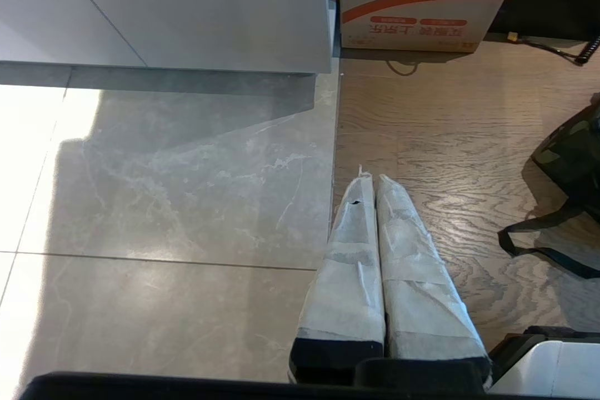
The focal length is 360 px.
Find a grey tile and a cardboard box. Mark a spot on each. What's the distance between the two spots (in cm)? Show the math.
Grey tile: pixel (186, 178), depth: about 73.7 cm
Cardboard box: pixel (434, 25), depth: about 73.6 cm
Offset in the image plane: about 59.5 cm
Depth offset = 73.7 - 73.6 = 0.1 cm
Distance = sqrt(offset in the image plane^2 + depth offset^2) = sqrt(59.5^2 + 0.1^2) = 59.5 cm
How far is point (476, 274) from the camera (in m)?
0.68
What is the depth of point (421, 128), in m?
0.77
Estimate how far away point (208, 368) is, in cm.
64.0
